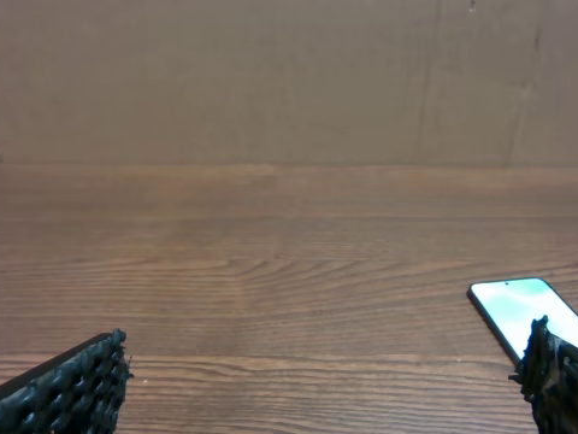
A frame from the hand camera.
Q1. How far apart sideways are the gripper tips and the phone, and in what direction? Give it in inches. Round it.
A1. 7 inches right

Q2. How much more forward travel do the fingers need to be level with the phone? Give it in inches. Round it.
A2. 8 inches

